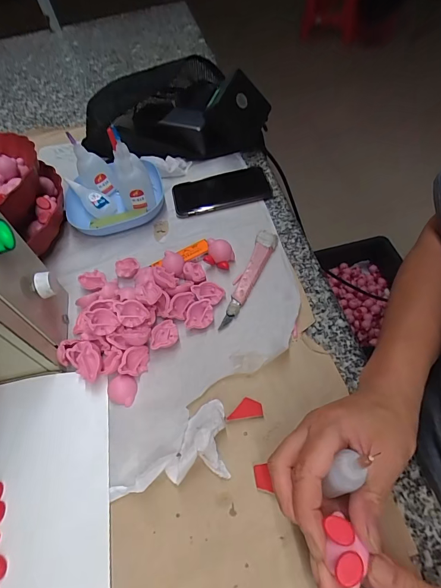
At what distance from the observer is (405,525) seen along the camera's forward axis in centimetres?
26.4

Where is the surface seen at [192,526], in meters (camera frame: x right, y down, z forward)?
(-0.022, 0.188, 0.277)

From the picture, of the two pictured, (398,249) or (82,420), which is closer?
(82,420)

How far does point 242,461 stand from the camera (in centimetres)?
30.1

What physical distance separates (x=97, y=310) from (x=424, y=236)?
35.5cm

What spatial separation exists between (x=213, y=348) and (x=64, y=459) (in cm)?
17.0

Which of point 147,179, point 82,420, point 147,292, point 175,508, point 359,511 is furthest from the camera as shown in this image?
point 147,179

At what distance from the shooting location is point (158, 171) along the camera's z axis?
52.7 cm

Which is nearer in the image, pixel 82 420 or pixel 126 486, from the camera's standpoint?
pixel 126 486

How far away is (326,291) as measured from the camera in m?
0.39

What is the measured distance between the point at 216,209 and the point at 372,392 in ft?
1.03

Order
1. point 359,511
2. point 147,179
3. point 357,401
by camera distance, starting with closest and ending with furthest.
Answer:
1. point 359,511
2. point 357,401
3. point 147,179

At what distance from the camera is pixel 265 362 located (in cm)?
34.2

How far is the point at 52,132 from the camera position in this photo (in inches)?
27.01

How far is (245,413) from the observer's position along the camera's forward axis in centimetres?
31.7

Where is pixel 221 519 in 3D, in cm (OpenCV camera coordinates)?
(0.1, 18.3, 27.8)

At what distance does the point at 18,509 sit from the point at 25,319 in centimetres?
15.9

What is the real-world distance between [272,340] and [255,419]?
0.266ft

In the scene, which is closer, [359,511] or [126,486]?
[359,511]

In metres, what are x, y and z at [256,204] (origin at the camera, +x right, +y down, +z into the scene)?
(0.050, -0.125, 0.479)

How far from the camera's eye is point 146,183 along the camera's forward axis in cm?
48.8

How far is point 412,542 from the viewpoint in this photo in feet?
0.84

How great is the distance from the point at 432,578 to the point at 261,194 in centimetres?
42.8
